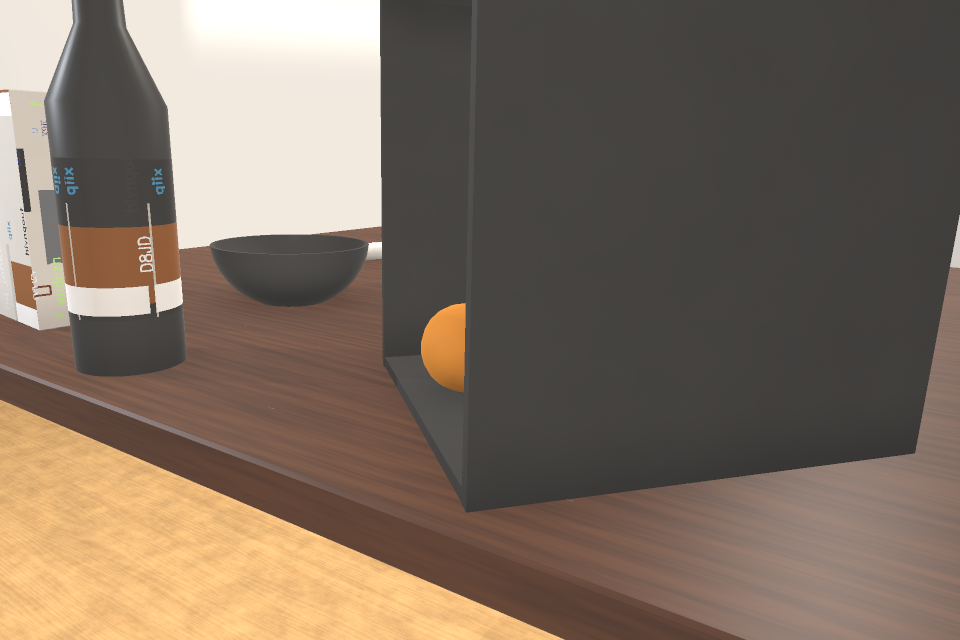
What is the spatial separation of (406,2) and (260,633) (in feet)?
4.098

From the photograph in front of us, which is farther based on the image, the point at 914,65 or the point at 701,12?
the point at 914,65

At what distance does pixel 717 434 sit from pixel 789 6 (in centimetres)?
20.1

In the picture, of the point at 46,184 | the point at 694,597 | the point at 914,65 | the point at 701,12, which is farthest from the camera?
the point at 46,184

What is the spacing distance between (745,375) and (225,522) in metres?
1.649

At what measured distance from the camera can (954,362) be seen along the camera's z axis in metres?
0.577

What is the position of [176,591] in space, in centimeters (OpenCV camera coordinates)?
(-63.8, 57.1, 145.3)

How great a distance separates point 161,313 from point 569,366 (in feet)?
1.072

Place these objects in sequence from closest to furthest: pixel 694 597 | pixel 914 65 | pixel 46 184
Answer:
pixel 694 597 → pixel 914 65 → pixel 46 184

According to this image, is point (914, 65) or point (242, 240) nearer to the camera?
point (914, 65)

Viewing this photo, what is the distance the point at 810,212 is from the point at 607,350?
0.121 m

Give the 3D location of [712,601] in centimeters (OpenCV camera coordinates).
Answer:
(8.7, 10.5, 25.8)

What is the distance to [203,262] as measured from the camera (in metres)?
0.972

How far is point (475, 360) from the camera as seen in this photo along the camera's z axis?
0.300 meters

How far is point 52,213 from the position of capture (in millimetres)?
592

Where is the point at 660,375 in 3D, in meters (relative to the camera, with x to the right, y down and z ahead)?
(0.086, 0.026, 0.330)

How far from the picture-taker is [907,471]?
1.216 ft

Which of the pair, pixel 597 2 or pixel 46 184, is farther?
pixel 46 184

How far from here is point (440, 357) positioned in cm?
42.8

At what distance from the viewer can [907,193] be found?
13.72 inches

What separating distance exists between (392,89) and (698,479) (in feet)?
1.060

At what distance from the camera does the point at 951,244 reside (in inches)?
14.37

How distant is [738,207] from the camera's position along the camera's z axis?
0.321 m
